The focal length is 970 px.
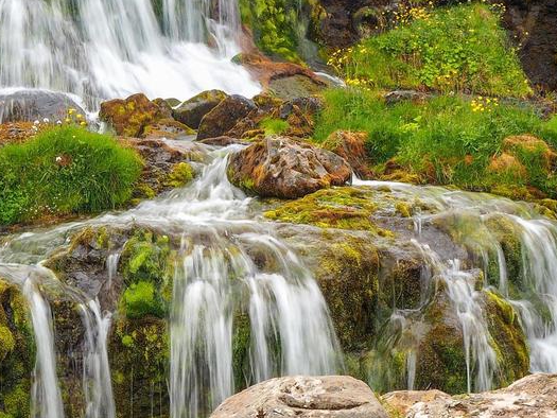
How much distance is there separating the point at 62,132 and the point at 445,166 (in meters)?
6.07

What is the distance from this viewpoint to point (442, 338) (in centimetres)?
1138

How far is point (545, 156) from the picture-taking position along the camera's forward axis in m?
15.8

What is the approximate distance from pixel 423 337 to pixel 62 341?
13.6 ft

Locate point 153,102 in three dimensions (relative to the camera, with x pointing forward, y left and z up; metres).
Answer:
(17.66, 2.28, 1.91)

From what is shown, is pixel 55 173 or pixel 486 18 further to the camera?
pixel 486 18

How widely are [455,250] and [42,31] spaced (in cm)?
1038

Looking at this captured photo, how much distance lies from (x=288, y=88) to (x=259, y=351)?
10286mm

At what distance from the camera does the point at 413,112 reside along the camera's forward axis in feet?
59.0

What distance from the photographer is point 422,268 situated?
11984 mm

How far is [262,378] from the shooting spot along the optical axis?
10736mm

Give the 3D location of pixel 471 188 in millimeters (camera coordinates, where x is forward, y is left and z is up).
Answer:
(15459, -2980, 296)

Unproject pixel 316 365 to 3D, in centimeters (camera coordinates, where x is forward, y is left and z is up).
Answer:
(1100, -43, -179)

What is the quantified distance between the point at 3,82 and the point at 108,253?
338 inches

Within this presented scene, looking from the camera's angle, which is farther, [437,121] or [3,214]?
[437,121]

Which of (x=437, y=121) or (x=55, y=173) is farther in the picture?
(x=437, y=121)

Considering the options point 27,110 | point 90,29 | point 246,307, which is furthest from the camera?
point 90,29

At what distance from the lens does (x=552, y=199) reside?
588 inches

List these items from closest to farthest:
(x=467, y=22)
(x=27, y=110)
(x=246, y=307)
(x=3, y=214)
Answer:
(x=246, y=307) → (x=3, y=214) → (x=27, y=110) → (x=467, y=22)

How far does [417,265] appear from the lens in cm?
1196

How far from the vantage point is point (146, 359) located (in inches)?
419

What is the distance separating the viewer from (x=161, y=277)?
11060 millimetres

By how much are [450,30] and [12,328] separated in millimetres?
16014
